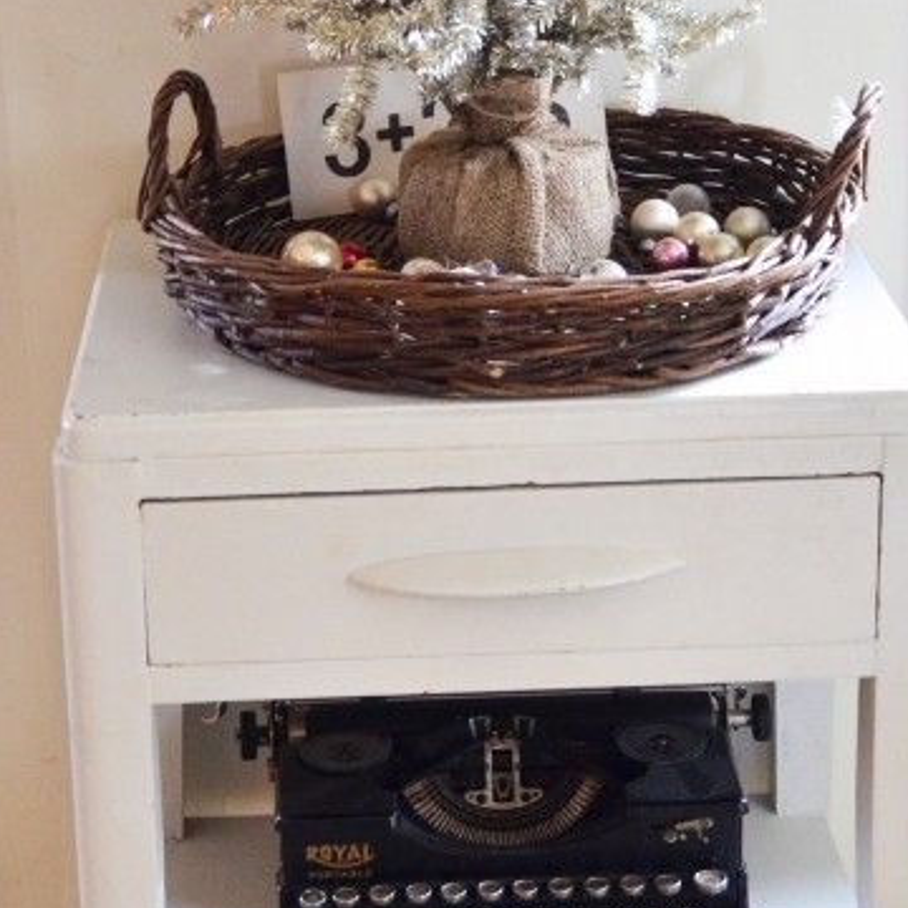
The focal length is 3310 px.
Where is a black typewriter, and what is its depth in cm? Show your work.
Pixel: (513, 889)
Opposite edges: (281, 889), (745, 894)
Size in pixels = sqrt((745 - 281)**2 + (894 - 889)**2) = 464 px
True size ~ 29.8 cm
Depth = focal length * true size / size in pixels = 3310 * 29.8 / 464 = 212.6 cm
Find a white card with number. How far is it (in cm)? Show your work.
Pixel: (377, 132)
Opposite edges: (286, 147), (599, 97)
Size in pixels = sqrt((599 - 286)**2 + (147 - 97)**2) = 317 px
True size ~ 20.9 cm
Depth = focal length * true size / size in pixels = 3310 * 20.9 / 317 = 218.2 cm
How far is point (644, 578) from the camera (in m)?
1.935
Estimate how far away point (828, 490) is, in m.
1.926
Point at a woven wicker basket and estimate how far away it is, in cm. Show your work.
Pixel: (505, 311)
Opposite edges: (167, 276), (838, 261)
Size in pixels = sqrt((838 - 167)**2 + (276 - 261)**2) = 671 px
True size ~ 38.9 cm
Depth = focal length * true size / size in pixels = 3310 * 38.9 / 671 = 191.9 cm
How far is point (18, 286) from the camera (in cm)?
231.2
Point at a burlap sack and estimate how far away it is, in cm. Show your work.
Pixel: (508, 185)
Opposite edges: (399, 187), (614, 185)
Size in pixels = sqrt((614 - 399)**2 + (187 - 185)**2) = 215 px
True size ~ 12.9 cm
Depth = focal length * true size / size in pixels = 3310 * 12.9 / 215 = 198.6 cm
